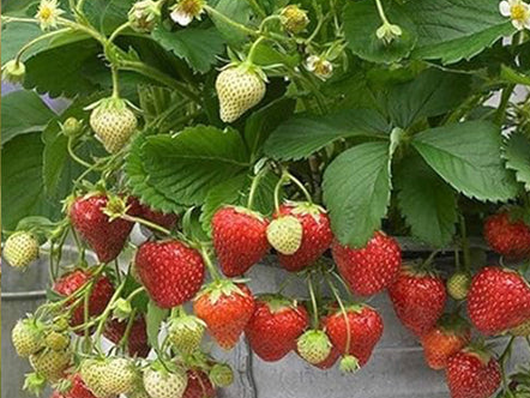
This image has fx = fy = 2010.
1. So how far away from us is the surface at 437,6 in this picture in millimeters?
1053 millimeters.
2. Say how far the unripe white strawberry at 239,90 is from the ripe red strawberry at 239,240. Use millimeters.
76 millimeters.
3. Give the depth of the unripe white strawberry at 239,90 relative to the camera. Use millimeters.
1004 millimeters.
4. How far is the ripe red strawberry at 239,240 from where the picture was taken in millimeters?
990 millimeters.
5. Could you estimate how far the surface at 25,38 is from the camera in millimeters?
1133 millimeters.
